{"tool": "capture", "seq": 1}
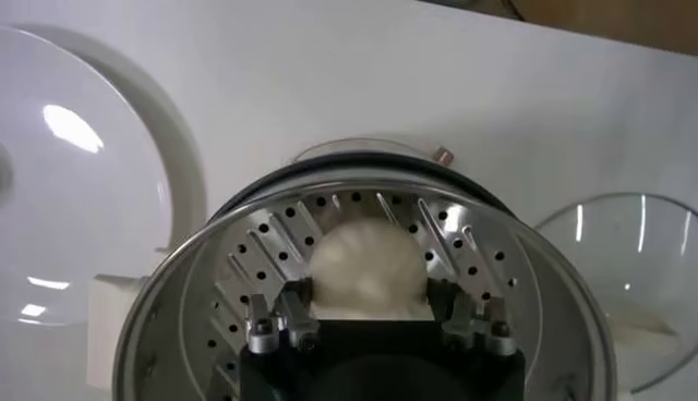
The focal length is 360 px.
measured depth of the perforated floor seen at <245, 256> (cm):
26.2
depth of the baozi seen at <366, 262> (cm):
22.5
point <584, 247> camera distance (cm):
42.1
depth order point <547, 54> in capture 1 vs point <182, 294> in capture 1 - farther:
point <547, 54> in capture 1
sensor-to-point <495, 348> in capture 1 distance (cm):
14.9
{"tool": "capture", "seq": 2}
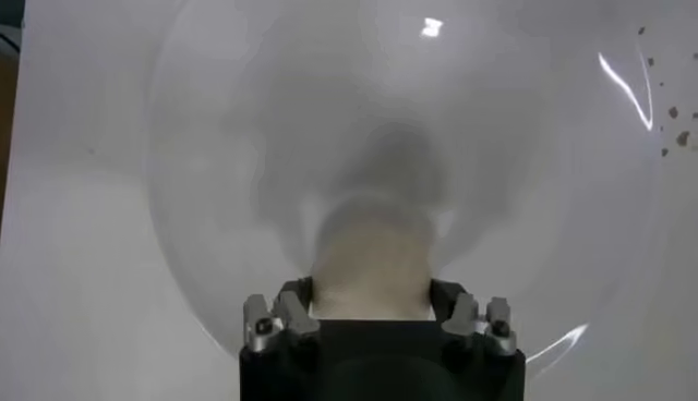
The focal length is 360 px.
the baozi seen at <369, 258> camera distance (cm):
22.9
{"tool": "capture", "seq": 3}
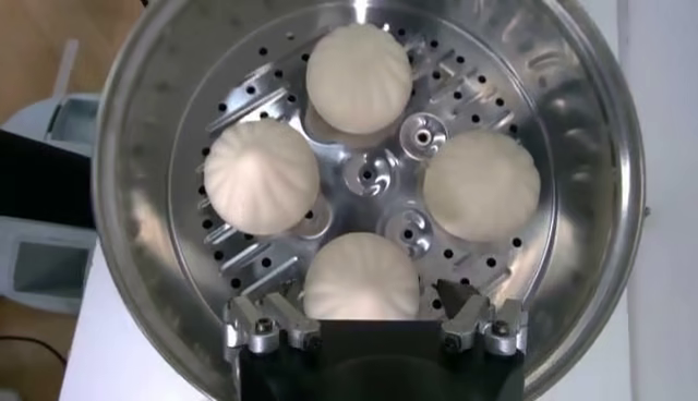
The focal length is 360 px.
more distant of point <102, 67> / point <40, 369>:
point <102, 67>
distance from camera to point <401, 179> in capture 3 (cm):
26.4
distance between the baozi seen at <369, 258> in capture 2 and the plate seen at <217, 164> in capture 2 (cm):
11.3
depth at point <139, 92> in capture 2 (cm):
22.5
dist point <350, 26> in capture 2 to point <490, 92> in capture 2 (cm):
10.1
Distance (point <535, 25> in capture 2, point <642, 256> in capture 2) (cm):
18.4
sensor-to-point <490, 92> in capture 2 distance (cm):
23.8
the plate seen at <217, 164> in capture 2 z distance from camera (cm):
22.5
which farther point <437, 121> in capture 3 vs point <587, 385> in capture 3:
point <587, 385> in capture 3
